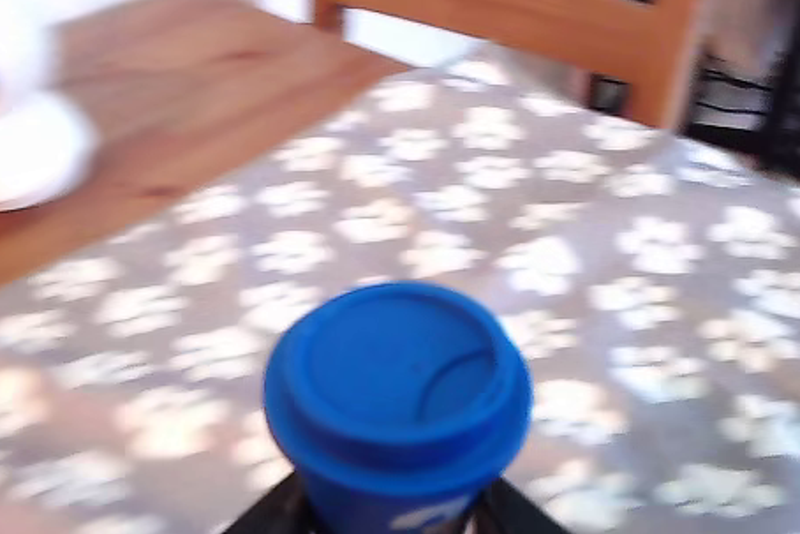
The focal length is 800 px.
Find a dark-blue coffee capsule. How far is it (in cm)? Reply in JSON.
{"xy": [395, 423], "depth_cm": 9.6}
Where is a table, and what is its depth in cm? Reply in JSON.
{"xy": [670, 274], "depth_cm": 35.7}
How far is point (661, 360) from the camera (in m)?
0.32
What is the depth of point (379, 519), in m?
0.10
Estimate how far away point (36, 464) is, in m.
0.30
